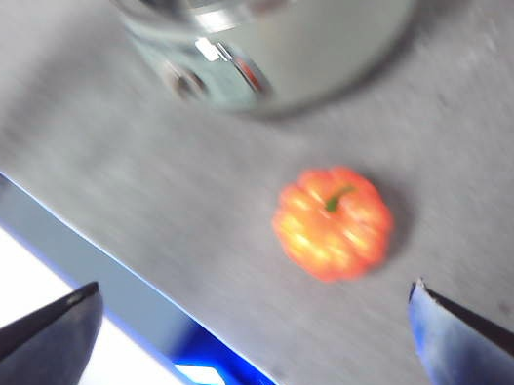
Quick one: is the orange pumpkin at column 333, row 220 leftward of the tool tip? no
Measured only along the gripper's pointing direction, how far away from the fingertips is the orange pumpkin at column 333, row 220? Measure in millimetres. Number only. 158
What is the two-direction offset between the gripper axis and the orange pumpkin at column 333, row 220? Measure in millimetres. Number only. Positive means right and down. 52, 42
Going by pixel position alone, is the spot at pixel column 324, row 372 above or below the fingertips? below
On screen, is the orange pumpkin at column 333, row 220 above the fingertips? yes
